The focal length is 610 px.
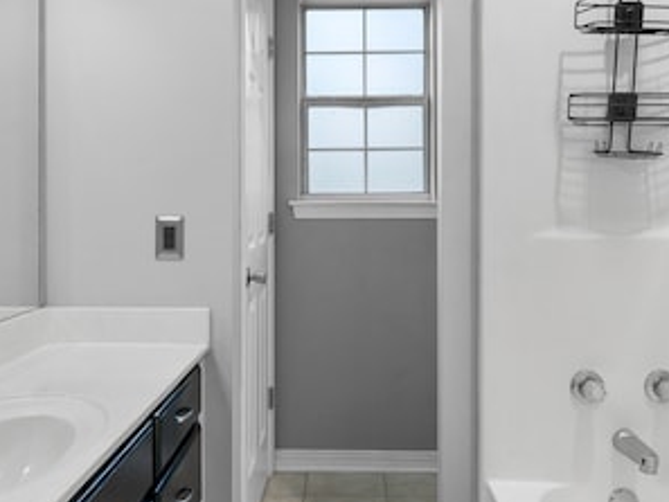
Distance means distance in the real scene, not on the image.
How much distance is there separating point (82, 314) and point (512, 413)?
132 cm

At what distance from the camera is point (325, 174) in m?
3.00

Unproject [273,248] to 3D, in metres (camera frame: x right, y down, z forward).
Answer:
(-0.28, -0.02, 2.85)

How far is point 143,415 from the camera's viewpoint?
1366 mm

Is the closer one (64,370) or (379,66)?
(64,370)

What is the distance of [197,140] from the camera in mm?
1863

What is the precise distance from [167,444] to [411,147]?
6.19 ft

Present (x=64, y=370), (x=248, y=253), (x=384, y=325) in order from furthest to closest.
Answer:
(x=384, y=325)
(x=248, y=253)
(x=64, y=370)

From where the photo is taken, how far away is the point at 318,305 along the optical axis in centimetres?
291

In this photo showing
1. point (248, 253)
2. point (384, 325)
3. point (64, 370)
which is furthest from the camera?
point (384, 325)

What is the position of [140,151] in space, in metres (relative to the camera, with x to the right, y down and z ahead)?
(-0.60, -0.31, 1.88)

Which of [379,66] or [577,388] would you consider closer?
[577,388]

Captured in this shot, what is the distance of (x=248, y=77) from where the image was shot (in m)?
2.07

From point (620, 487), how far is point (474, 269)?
0.72m

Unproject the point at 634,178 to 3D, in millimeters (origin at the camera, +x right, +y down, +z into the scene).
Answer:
(858, -214, 1748)

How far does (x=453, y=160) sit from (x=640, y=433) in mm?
945

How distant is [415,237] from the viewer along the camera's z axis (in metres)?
2.87

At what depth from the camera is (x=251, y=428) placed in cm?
232

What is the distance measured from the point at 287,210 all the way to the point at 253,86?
0.81 meters

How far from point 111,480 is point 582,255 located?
1334 millimetres

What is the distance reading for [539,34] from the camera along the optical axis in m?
1.70

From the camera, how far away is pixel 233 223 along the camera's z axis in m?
1.90

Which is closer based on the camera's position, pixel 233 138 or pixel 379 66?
pixel 233 138
